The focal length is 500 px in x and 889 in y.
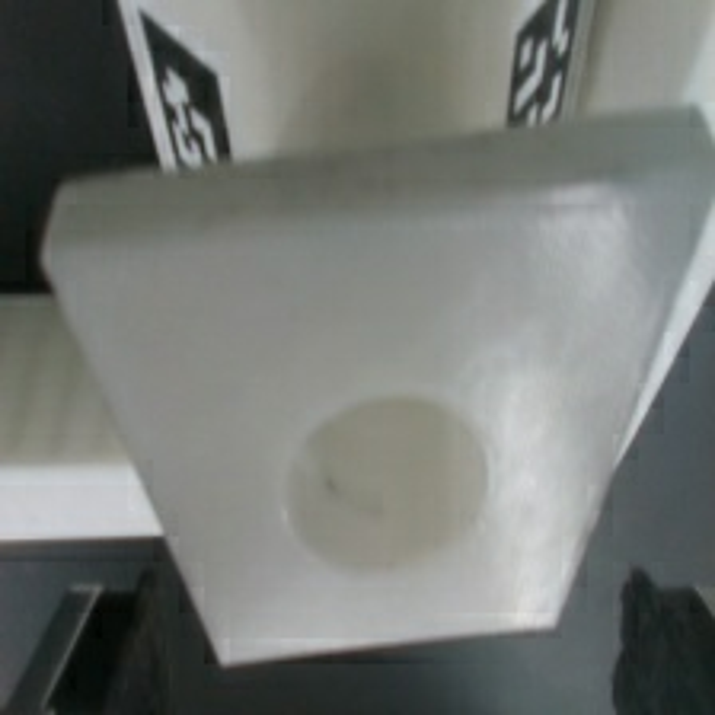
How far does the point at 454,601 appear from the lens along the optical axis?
7.9cm

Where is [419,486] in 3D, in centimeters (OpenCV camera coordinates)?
(0.8, 1.0, 6.7)

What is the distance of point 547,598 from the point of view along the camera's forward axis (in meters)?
0.08

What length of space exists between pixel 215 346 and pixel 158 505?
19 mm

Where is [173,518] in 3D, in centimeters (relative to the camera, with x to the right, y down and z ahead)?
(-2.3, 1.1, 6.1)

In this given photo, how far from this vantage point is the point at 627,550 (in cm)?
22.8

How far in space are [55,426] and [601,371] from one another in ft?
0.39

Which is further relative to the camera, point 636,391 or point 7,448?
point 7,448

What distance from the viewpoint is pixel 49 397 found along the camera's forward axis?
0.403 feet

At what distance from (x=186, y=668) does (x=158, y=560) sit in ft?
0.25

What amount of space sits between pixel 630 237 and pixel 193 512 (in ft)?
0.16

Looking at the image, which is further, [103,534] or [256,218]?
[103,534]

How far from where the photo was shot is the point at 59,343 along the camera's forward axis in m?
0.13

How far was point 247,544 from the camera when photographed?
0.07 meters

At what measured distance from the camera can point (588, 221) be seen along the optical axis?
4.4 centimetres

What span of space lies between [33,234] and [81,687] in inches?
3.27

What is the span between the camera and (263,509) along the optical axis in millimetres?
62

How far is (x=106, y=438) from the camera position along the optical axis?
120 mm

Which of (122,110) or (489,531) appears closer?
(489,531)

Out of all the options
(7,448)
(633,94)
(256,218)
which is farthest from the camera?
(7,448)

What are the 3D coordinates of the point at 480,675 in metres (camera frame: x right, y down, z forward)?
(0.068, 0.105, 0.293)

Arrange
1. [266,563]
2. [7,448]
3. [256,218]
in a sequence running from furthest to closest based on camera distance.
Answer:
[7,448]
[266,563]
[256,218]

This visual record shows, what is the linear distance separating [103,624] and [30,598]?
0.597 ft
